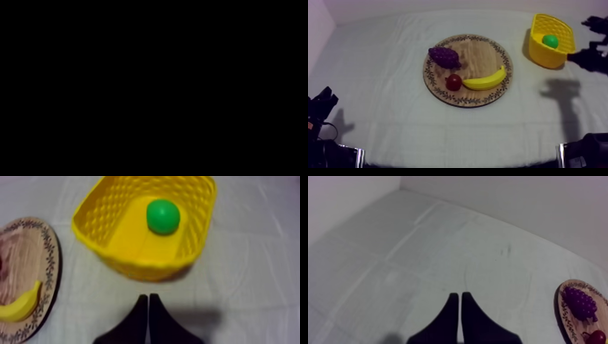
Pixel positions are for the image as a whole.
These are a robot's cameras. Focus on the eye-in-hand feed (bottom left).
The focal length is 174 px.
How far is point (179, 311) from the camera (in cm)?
27.0
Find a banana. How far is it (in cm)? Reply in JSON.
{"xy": [20, 306], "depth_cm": 22.2}
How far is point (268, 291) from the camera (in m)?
0.28
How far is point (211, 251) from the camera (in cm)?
31.5
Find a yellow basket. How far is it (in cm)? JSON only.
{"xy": [133, 261], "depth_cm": 18.6}
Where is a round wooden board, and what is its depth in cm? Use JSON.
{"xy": [51, 256], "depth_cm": 28.8}
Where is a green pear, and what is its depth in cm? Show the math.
Position in the image: (164, 215)
Edges: (163, 199), (163, 235)
Apparent size = 235 - 199 = 36 px
Actual size ≈ 6.5 cm
Distance = focal length · actual size / apparent size = 174 · 6.5 / 36 = 31.4 cm
